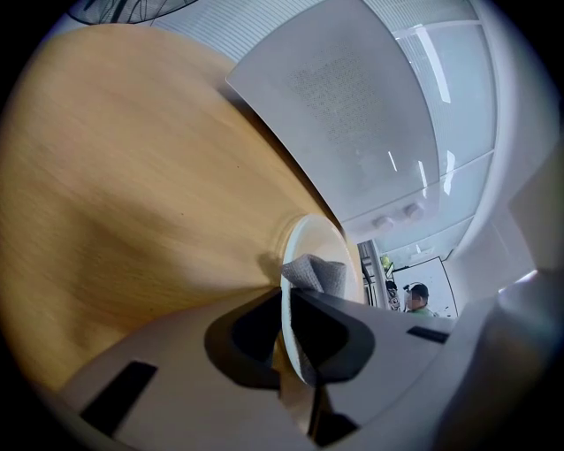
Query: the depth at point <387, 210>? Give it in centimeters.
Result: 24.3 cm
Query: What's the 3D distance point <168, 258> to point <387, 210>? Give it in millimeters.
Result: 347 mm
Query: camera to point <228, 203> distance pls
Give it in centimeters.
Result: 10.8 cm
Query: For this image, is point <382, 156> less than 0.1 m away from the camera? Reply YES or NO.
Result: NO
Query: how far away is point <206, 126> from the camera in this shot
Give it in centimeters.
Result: 11.2 cm
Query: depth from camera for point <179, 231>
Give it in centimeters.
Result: 7.1 cm
